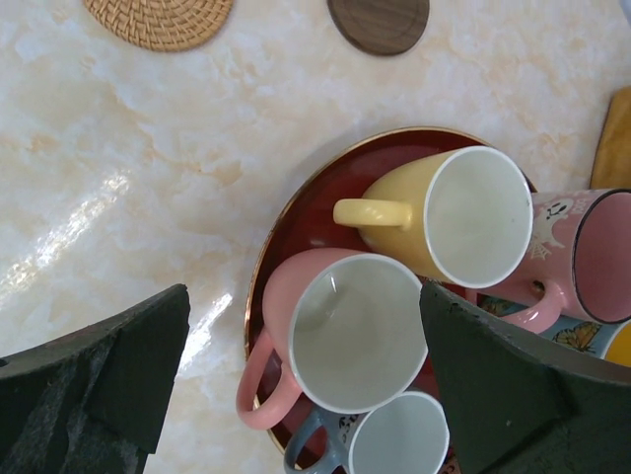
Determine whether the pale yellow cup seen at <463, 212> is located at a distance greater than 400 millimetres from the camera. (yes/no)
No
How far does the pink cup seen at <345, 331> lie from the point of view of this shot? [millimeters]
267 millimetres from the camera.
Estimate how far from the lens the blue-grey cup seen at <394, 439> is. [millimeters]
It's 250 millimetres away.
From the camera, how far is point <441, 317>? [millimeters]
Estimated at 127 millimetres.
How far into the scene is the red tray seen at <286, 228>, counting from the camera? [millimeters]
It's roughly 269 millimetres from the lens.
